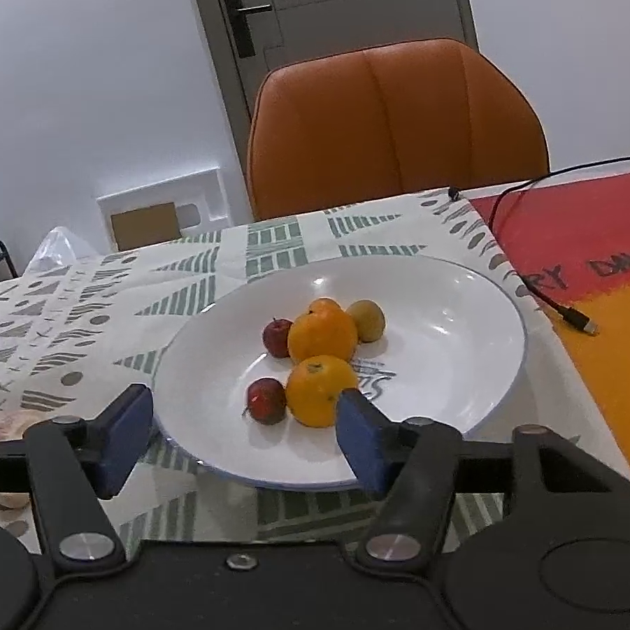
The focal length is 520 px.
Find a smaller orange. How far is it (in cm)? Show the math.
Pixel: (314, 385)
Edge pixels: (298, 421), (336, 358)
Span in pixels = √((336 − 298)² + (421 − 358)²) = 74 px
Physical span ≈ 3.9 cm
Depth = focal length × physical span ÷ span in pixels = 520 × 3.9 ÷ 74 = 27.4 cm
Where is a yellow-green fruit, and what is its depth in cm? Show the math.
Pixel: (368, 319)
Edge pixels: (359, 300), (377, 340)
Span in pixels = √((377 − 359)² + (340 − 300)²) = 44 px
Physical span ≈ 2.7 cm
Depth = focal length × physical span ÷ span in pixels = 520 × 2.7 ÷ 44 = 31.9 cm
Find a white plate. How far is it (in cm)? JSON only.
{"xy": [449, 354], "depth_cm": 28.5}
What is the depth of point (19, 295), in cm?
58.7
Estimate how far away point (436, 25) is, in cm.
151.1
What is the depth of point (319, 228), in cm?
53.4
